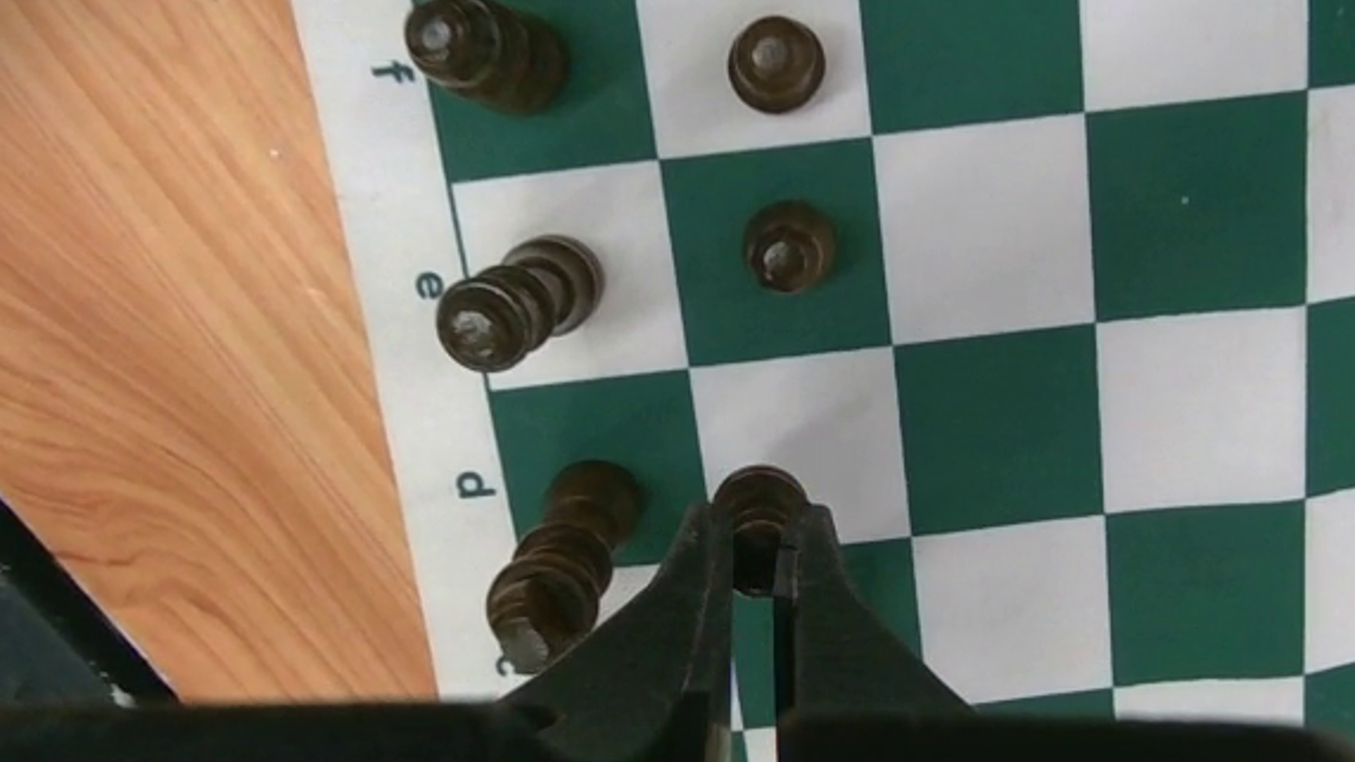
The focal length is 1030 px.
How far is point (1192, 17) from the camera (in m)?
0.172
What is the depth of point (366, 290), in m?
0.181
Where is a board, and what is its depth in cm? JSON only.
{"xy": [1249, 402], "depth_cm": 18.9}
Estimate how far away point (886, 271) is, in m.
0.182
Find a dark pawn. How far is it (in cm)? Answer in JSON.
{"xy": [487, 51], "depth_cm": 13.9}
